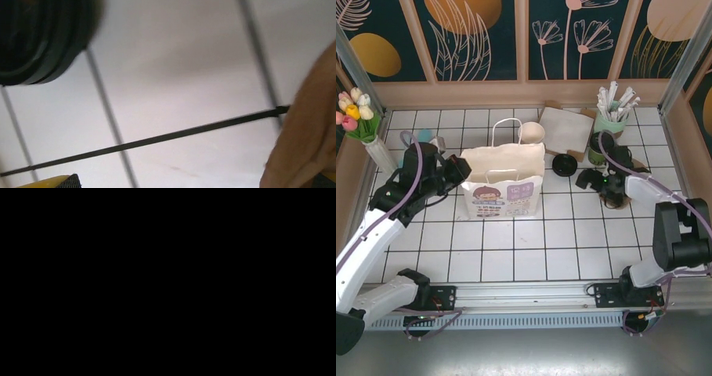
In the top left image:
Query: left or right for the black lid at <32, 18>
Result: Left.
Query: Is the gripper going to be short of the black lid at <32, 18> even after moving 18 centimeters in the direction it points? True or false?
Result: False.
